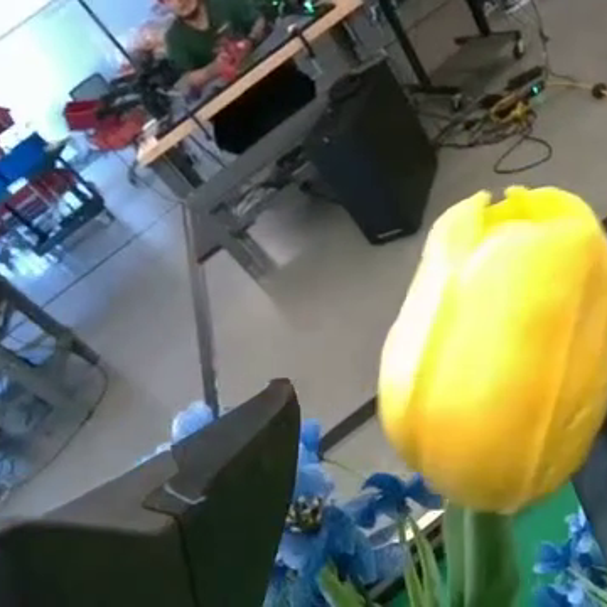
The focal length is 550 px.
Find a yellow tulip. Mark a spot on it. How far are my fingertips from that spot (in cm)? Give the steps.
Where the fingertips would meet: at (434, 403), depth ≈ 11.0 cm
Yellow tulip: at (501, 344), depth ≈ 7.1 cm
Ahead = object depth - fingertip depth = 7.1 - 11.0 = -3.9 cm
Right of the fingertips ≈ 0.5 cm
Down from the fingertips ≈ -1.4 cm
Straight-line distance = sqrt(ahead^2 + right^2 + down^2) = sqrt((-3.9)^2 + 0.5^2 + (-1.4)^2) = 4.2 cm
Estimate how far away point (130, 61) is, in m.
2.643
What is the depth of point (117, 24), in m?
2.924
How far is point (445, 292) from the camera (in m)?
0.074
